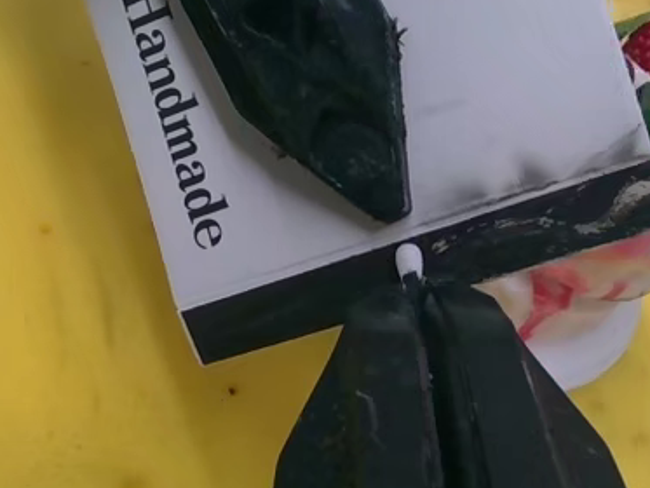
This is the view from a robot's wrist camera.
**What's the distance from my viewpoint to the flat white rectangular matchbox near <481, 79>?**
10.8 cm

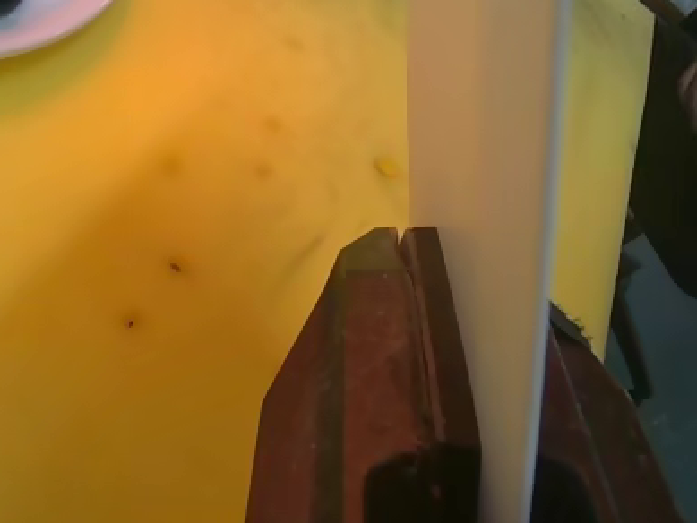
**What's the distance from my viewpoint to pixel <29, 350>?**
11.7 cm

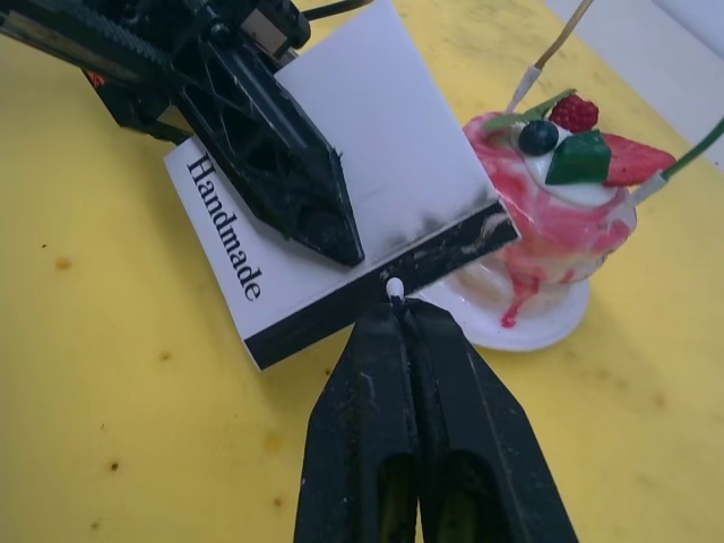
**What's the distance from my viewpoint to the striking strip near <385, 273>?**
12.0 cm

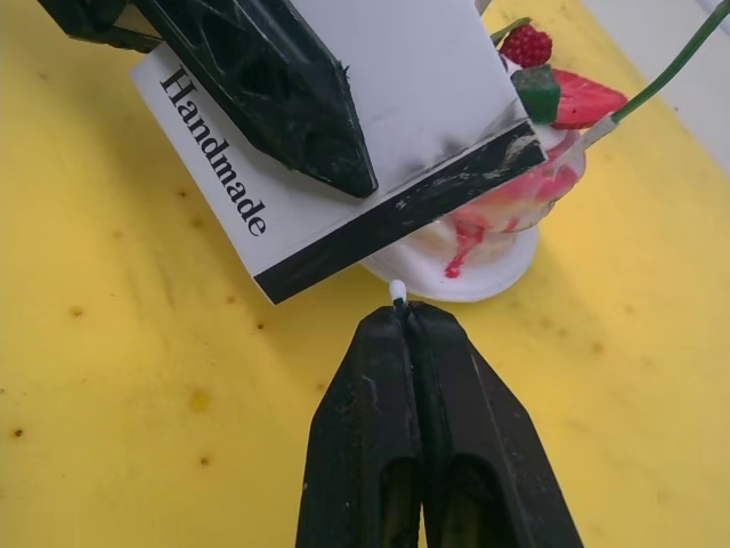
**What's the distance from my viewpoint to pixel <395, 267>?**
19.1 cm

